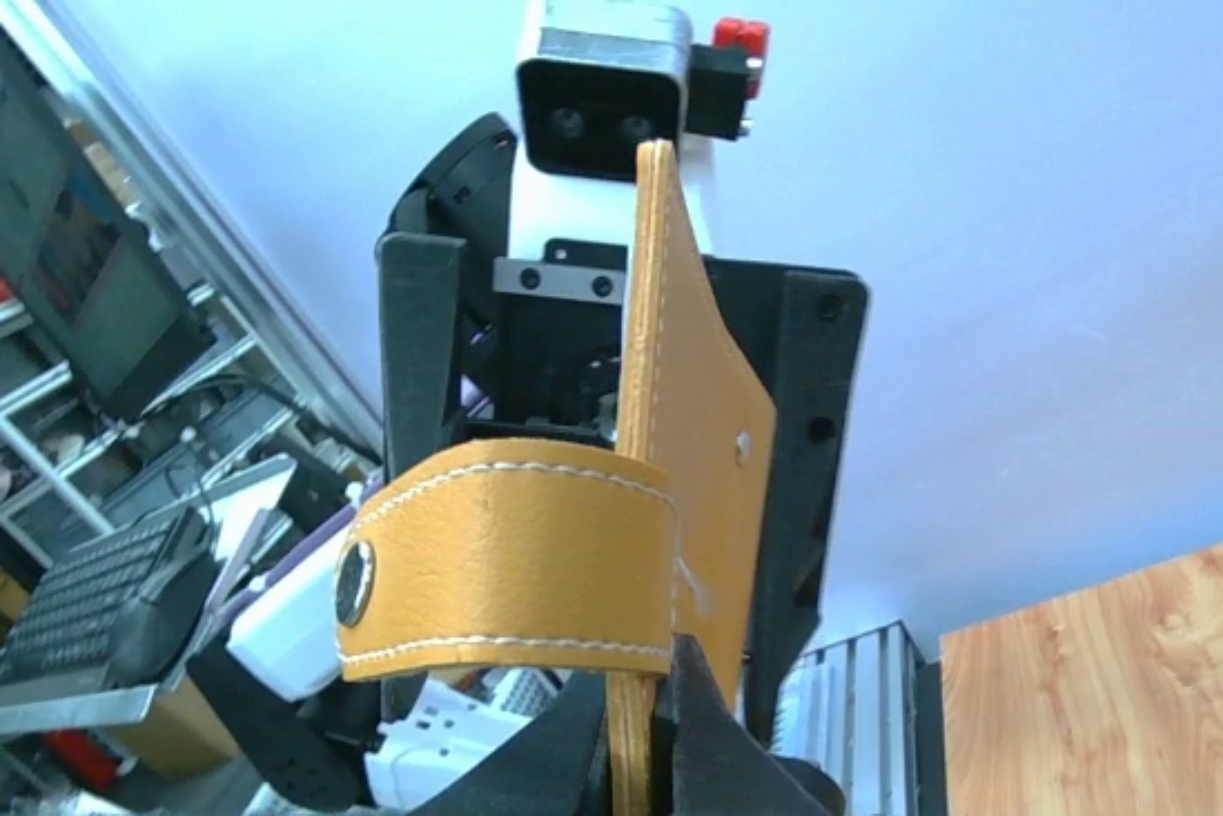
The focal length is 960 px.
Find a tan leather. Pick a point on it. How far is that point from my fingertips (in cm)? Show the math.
Where the fingertips would meet: at (652, 655), depth ≈ 14.9 cm
Tan leather: at (520, 533), depth ≈ 10.1 cm
Ahead = object depth - fingertip depth = 10.1 - 14.9 = -4.8 cm
Right of the fingertips ≈ -1.2 cm
Down from the fingertips ≈ -1.9 cm
Straight-line distance = sqrt(ahead^2 + right^2 + down^2) = sqrt((-4.8)^2 + (-1.2)^2 + (-1.9)^2) = 5.3 cm
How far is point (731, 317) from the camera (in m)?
0.257
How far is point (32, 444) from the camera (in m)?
3.820
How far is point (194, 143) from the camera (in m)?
0.679
